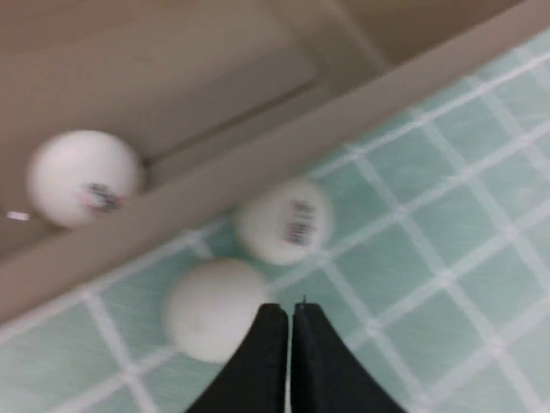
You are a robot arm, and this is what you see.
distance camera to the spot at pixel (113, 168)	19.4 centimetres
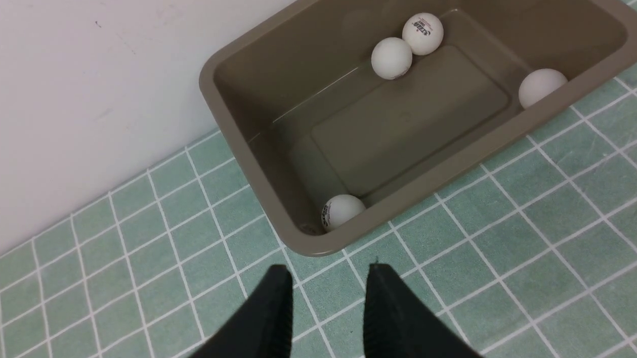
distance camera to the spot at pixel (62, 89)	39.5 centimetres
